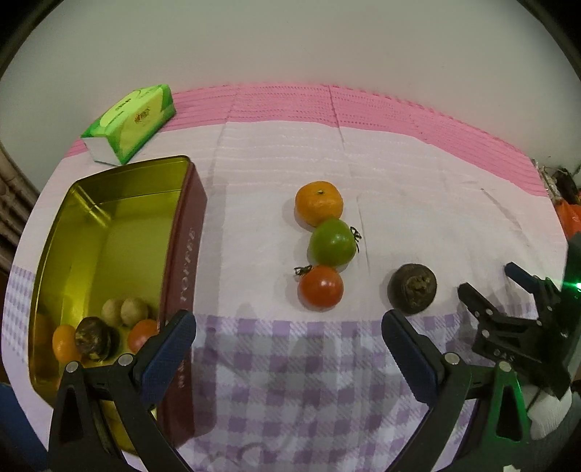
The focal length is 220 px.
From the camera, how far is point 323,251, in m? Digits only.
0.160
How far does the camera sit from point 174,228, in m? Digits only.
0.138
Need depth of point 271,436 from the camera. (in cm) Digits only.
12.0
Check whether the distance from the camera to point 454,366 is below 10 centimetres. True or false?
true
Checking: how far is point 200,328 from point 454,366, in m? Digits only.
0.163
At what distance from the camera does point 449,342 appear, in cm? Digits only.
15.1
